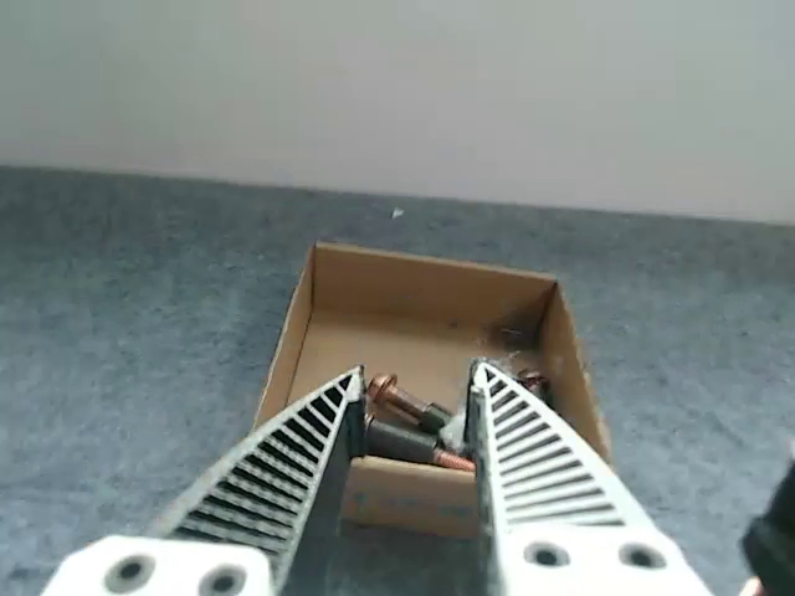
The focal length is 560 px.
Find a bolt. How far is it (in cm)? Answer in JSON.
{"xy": [429, 416], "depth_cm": 28.9}
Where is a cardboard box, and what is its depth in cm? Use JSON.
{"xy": [413, 317], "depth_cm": 36.7}
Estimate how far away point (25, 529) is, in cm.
24.0
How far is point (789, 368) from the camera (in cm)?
37.5
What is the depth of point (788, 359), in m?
0.382
